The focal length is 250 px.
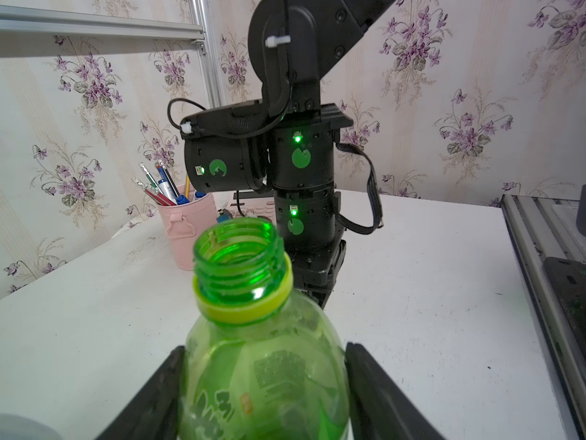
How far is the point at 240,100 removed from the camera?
29.13 inches

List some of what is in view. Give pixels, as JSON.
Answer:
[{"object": "green bottle", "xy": [265, 384]}]

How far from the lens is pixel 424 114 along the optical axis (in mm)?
562

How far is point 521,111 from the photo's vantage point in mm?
496

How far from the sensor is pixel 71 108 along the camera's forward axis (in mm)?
453

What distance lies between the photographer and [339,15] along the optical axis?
142mm

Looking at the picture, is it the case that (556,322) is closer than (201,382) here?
No

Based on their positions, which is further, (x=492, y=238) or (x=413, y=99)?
(x=413, y=99)

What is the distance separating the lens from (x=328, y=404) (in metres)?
0.078

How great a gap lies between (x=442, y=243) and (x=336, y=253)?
294 millimetres

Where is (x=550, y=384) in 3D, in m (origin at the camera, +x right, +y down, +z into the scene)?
(0.233, 0.140, 0.249)

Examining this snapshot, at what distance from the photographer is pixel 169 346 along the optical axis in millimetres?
288

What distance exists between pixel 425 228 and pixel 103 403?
1.691ft

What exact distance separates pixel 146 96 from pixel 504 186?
0.837m

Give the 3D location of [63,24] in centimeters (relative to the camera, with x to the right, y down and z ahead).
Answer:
(-41.5, -33.1, 40.3)

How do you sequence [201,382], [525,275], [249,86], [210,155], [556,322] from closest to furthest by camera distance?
[201,382] → [210,155] → [556,322] → [525,275] → [249,86]

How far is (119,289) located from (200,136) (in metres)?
0.323

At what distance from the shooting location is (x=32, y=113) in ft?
1.313
